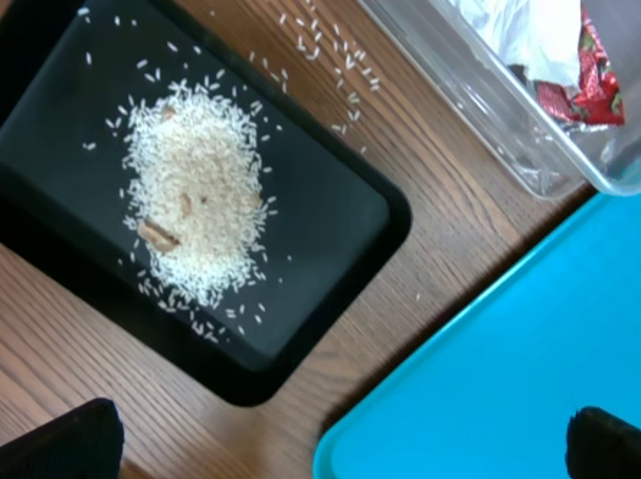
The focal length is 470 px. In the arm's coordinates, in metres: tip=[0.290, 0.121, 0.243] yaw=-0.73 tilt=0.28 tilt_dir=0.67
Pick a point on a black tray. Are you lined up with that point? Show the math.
Black tray: pixel (7, 166)
Where the gripper would land: (331, 244)
Offset right in the picture ~ -0.226 m
Offset up in the picture ~ 0.055 m
Picture right, in the arm's axes = (cos(yaw), sin(yaw)) = (cos(-0.73), sin(-0.73)) = (0.745, -0.667)
Picture up, in the arm's axes = (-sin(yaw), cos(yaw)) = (0.667, 0.745)
Move = offset right * picture right + offset up * picture up = -0.226 * (0.745, -0.667) + 0.055 * (0.667, 0.745) = (-0.132, 0.192) m
Target = tip + move = (0.290, 0.121) + (-0.132, 0.192) = (0.158, 0.313) m
Distance to move = sqrt((-0.132)**2 + 0.192**2) = 0.233 m
Lined up (within 0.02 m)? 0.233 >= 0.02, so no
